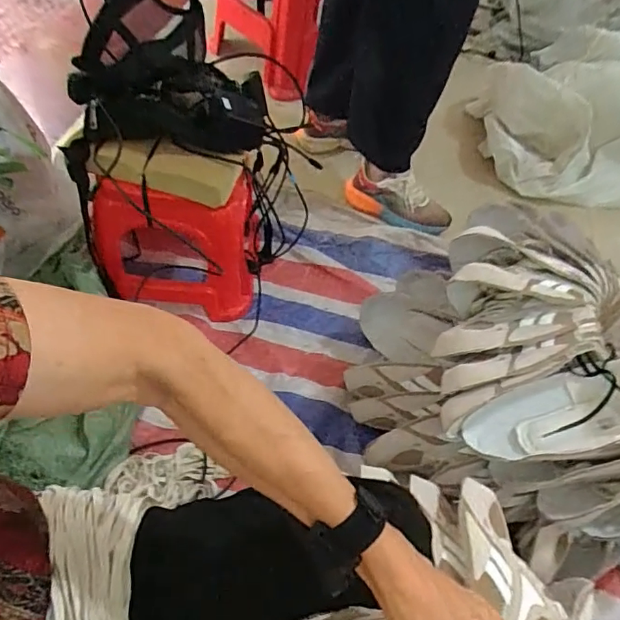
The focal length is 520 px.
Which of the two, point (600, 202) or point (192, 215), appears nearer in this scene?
point (192, 215)

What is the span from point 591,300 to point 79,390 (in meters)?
0.71

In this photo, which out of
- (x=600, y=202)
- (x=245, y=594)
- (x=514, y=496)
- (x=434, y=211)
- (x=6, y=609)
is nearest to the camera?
(x=6, y=609)

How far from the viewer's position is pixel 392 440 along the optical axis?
0.78 metres

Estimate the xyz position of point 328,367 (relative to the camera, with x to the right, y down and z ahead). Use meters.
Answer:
(0.032, 0.107, 0.958)

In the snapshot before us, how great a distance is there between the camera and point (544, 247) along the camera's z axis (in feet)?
2.71

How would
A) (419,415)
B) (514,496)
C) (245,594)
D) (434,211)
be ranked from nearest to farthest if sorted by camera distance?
(245,594), (514,496), (419,415), (434,211)

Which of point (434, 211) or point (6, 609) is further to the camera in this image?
point (434, 211)

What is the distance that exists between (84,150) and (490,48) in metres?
1.56

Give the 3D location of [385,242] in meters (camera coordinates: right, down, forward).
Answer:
(0.156, -0.138, 1.117)

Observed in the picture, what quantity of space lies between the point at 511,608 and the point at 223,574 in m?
0.26

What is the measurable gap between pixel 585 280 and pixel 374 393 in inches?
13.76

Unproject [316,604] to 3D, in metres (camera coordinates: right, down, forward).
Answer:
(0.005, 0.248, 0.422)

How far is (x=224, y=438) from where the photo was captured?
30.7cm

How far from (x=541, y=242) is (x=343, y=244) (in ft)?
1.33

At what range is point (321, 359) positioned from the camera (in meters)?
0.96

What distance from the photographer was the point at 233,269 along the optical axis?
95.3 cm

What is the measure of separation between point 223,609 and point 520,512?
48.6cm

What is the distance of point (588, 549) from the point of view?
2.389 feet

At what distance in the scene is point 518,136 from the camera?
4.487 ft

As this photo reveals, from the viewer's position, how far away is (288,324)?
1002 mm

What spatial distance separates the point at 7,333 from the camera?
0.22 m

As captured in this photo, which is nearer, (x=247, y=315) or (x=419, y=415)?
(x=419, y=415)
